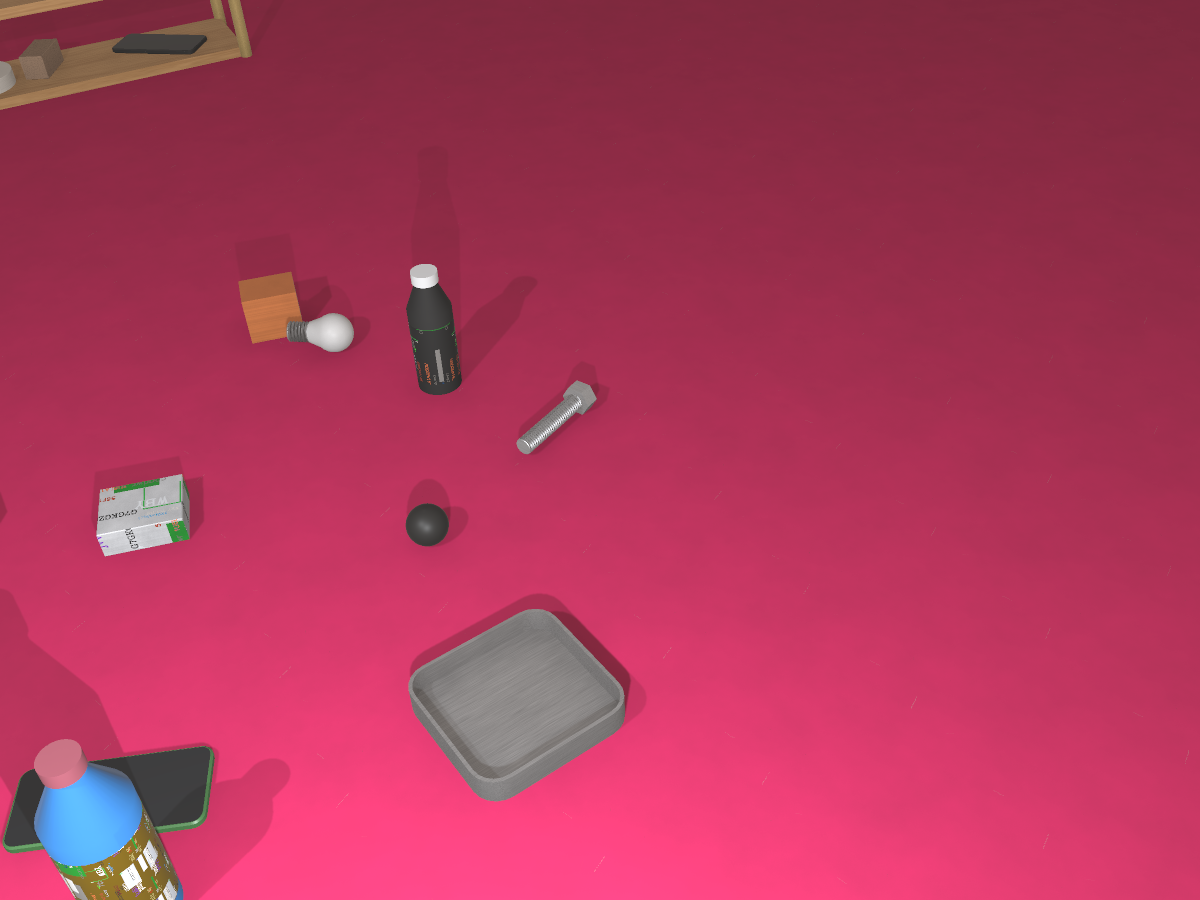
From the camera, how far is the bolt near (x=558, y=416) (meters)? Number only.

1.31

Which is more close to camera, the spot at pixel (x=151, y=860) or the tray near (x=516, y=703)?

spot at pixel (x=151, y=860)

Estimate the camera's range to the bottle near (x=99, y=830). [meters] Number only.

0.80

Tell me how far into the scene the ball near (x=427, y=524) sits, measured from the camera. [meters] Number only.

1.17

